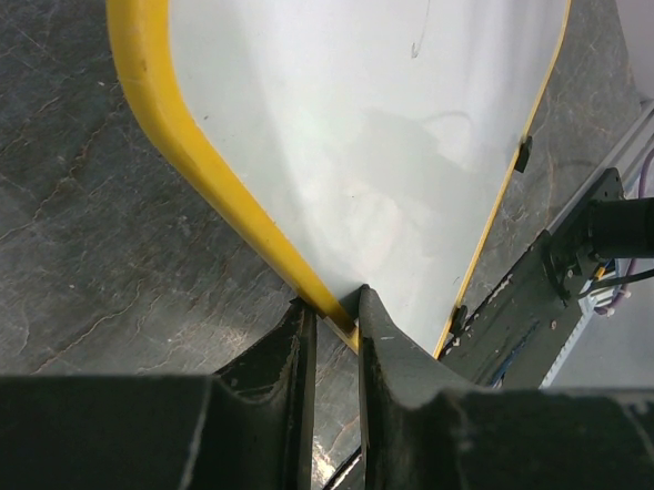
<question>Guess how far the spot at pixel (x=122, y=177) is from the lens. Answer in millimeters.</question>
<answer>205 millimetres</answer>
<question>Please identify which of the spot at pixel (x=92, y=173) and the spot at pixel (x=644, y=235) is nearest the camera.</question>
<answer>the spot at pixel (x=92, y=173)</answer>
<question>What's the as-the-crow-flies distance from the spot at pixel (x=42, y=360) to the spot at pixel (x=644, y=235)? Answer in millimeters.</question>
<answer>485 millimetres</answer>
